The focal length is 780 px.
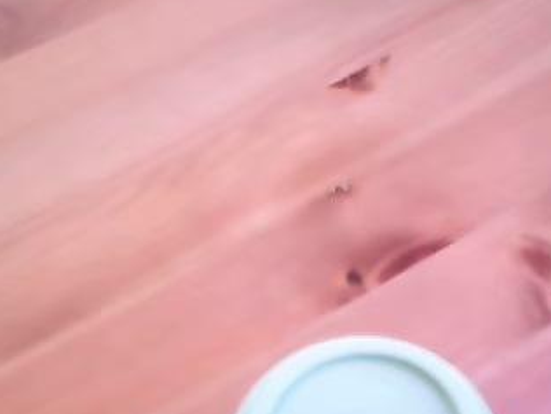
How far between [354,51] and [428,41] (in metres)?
0.033

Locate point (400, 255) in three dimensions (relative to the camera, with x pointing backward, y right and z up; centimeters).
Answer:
(-29.6, 4.7, -1.8)

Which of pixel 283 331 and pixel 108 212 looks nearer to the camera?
pixel 283 331

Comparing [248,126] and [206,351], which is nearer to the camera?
[206,351]

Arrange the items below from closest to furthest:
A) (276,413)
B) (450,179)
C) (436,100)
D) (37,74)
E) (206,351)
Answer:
(276,413)
(206,351)
(450,179)
(436,100)
(37,74)

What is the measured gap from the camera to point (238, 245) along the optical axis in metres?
0.307

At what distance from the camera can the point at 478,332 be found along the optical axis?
0.274 metres

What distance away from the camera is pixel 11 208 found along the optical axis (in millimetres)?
330

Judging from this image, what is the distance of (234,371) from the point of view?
0.278m

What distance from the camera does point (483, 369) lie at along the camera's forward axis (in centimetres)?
26.6

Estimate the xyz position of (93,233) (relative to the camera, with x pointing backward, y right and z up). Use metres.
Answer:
(-0.319, -0.072, -0.011)

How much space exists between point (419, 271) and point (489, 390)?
0.052 meters

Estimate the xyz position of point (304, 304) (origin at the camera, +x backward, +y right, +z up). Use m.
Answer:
(-0.289, 0.011, -0.036)

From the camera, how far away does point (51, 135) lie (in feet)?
1.147

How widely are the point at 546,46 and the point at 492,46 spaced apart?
0.023 metres

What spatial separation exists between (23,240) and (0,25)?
0.403 feet

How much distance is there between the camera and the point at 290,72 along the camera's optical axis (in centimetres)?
35.3

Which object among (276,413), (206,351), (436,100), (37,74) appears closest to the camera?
(276,413)

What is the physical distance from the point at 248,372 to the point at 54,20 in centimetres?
20.5

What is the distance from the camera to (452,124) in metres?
0.327

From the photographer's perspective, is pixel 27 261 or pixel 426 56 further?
pixel 426 56

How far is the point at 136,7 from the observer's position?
38.7 centimetres

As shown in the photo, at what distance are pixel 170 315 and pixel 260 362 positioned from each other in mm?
40
